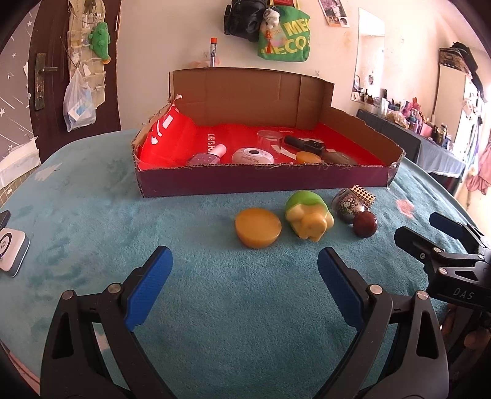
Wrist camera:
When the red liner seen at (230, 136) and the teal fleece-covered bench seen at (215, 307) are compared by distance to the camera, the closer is the teal fleece-covered bench.
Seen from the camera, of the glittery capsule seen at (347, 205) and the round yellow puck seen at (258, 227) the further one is the glittery capsule.
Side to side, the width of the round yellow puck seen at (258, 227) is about 3.7 centimeters.
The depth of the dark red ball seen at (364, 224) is 15.2 centimeters.
